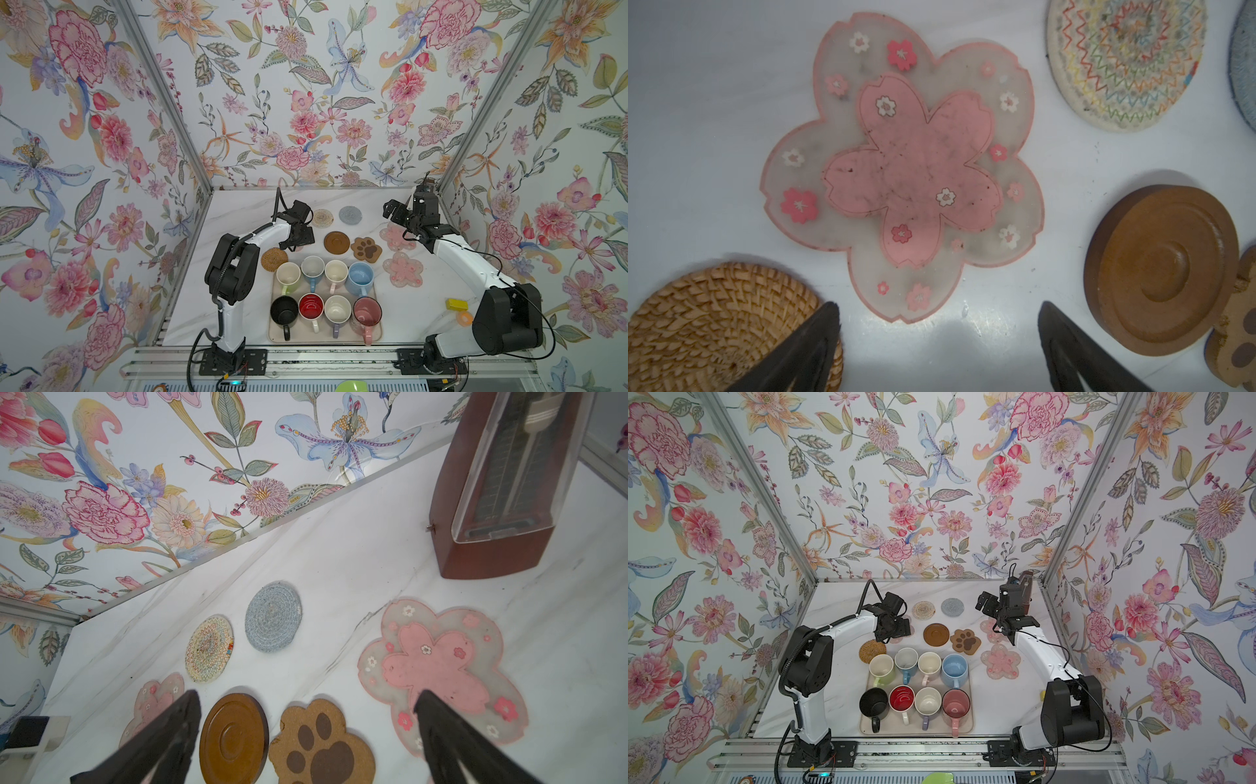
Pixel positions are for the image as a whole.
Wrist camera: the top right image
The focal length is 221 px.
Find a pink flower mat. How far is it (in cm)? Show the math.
Location: (909, 176)
Endpoints: (858, 294), (974, 44)
Span in pixels = √((974 − 858)² + (294 − 44)²) = 276 px
True span ≈ 15.4 cm
Distance from the camera = focal length × true span / span in pixels = 221 × 15.4 / 276 = 12.3 cm
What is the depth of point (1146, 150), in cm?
15.3
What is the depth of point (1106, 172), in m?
0.150
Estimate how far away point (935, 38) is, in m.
0.123
